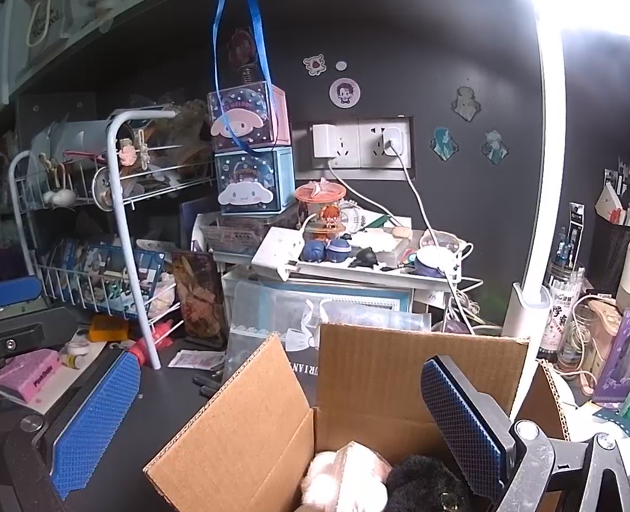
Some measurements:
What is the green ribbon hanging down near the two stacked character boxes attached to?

The ribbon hanging there is blue rather than green, and its upper end is out of view.

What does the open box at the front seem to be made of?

It seems to be made of corrugated cardboard.

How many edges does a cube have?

A cube has twelve edges.

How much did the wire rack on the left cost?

I can't tell what the rack cost from a photo.

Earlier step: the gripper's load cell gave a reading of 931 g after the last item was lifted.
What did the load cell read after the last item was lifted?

931 g

What's the camera's distance to point [380, 468]? Reply in plain English.

21.5 cm from the camera.

